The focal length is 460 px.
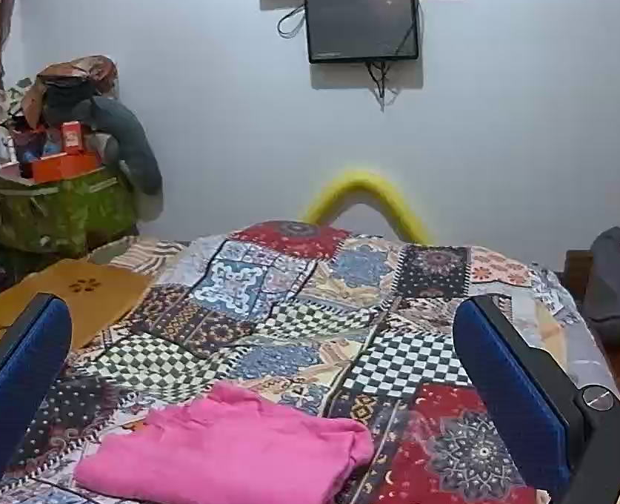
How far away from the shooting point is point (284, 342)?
737 millimetres

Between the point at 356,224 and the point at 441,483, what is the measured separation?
56.14 inches

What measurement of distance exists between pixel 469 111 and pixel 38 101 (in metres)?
1.784

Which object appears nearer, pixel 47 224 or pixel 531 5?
pixel 531 5

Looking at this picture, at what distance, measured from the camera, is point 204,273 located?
969 millimetres

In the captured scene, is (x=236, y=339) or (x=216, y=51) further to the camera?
(x=216, y=51)

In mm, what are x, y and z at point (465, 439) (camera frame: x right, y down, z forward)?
(170, 207, 448)

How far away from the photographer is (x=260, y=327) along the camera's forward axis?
32.11 inches

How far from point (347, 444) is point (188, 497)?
161 mm

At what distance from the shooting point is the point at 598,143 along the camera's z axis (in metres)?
1.465

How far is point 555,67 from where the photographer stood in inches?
55.33

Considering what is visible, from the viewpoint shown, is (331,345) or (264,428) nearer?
(264,428)

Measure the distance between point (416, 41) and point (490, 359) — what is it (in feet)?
5.097

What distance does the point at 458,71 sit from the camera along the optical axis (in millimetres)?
1500

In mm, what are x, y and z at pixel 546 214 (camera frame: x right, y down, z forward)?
(923, -111, 1614)

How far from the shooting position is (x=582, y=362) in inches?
24.71

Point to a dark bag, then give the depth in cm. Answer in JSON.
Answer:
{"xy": [618, 284], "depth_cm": 135.2}

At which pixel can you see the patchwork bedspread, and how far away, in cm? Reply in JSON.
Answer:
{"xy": [273, 305], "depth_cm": 87.6}

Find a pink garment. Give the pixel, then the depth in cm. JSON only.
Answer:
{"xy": [229, 454], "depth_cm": 42.0}

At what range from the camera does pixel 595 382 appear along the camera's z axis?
0.589 metres
